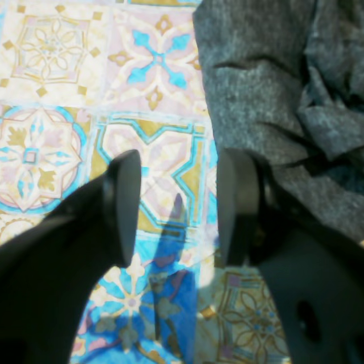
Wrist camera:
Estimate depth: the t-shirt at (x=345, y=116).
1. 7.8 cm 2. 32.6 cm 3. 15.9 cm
3
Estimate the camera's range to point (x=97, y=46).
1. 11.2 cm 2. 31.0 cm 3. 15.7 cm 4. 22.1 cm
4
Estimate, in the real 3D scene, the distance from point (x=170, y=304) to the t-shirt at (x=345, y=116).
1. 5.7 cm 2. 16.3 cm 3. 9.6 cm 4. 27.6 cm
2
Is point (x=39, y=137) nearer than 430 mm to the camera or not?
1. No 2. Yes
2
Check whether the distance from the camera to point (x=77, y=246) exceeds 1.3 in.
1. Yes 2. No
1
